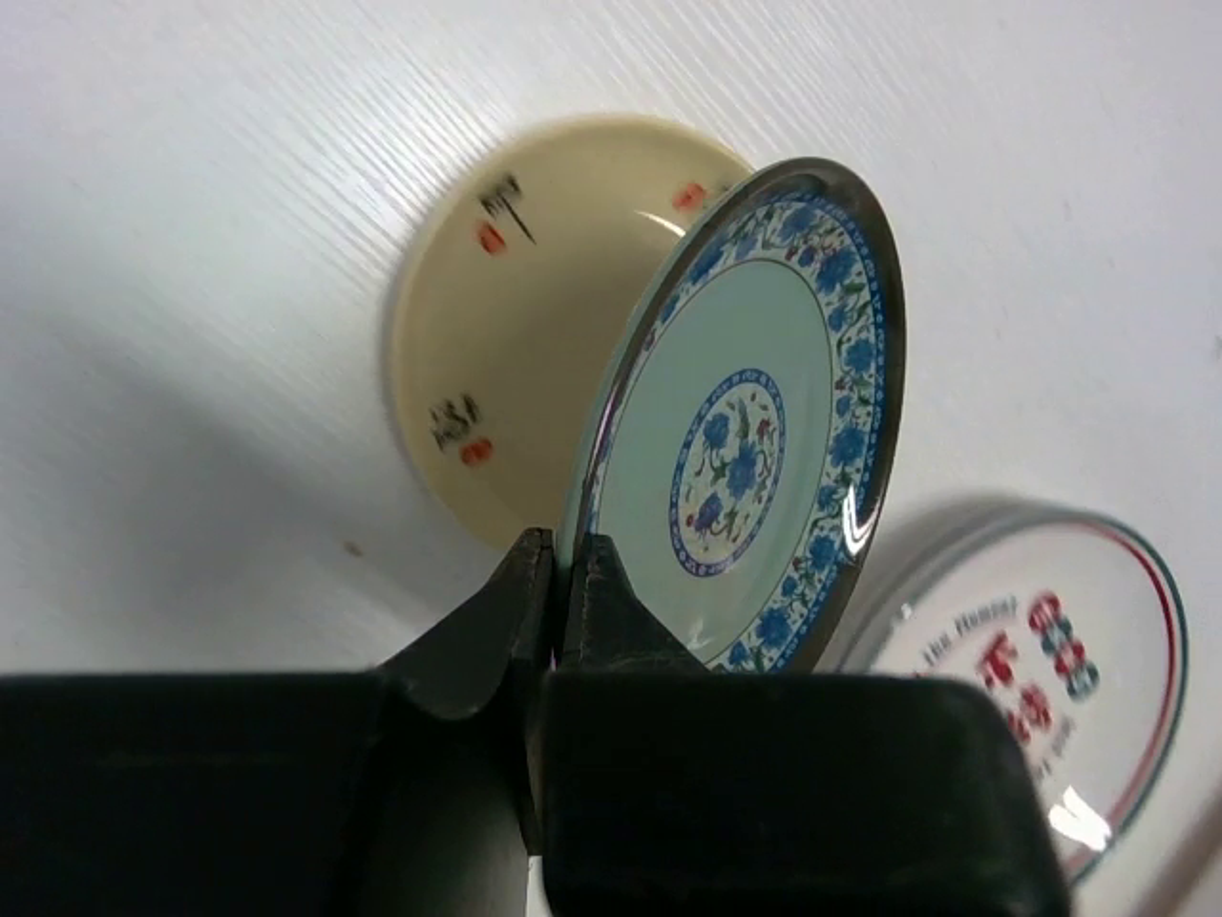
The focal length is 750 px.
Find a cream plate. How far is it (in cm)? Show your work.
Location: (506, 325)
Endpoints: (428, 486), (628, 117)
Size in pixels = √((628 − 428)² + (486 − 117)²) = 420 px
Real size ≈ 13.5 cm
Distance = focal length × real size ÷ size in pixels = 750 × 13.5 ÷ 420 = 24.1 cm
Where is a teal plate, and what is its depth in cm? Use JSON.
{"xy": [755, 409], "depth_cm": 19.5}
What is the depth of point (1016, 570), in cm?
31.6
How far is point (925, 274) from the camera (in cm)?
29.5
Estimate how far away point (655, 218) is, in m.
0.25
